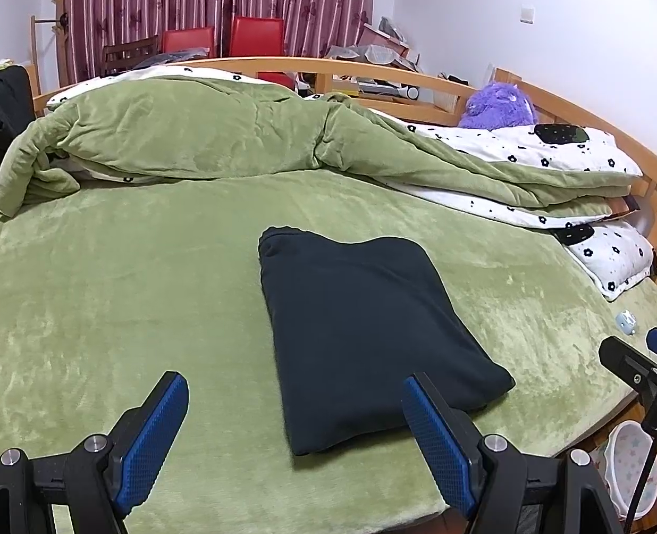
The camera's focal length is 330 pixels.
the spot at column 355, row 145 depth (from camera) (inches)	30
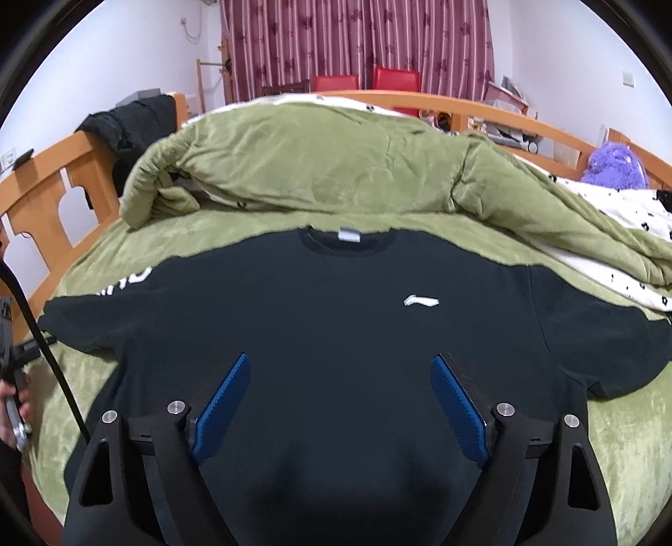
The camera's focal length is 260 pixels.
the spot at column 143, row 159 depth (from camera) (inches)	18
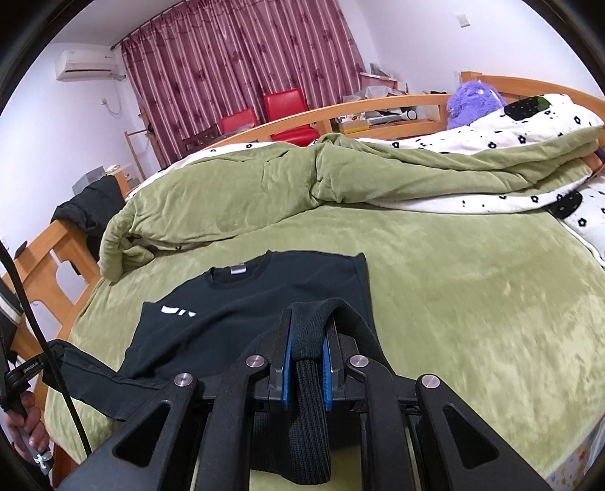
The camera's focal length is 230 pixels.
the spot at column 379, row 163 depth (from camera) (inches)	22
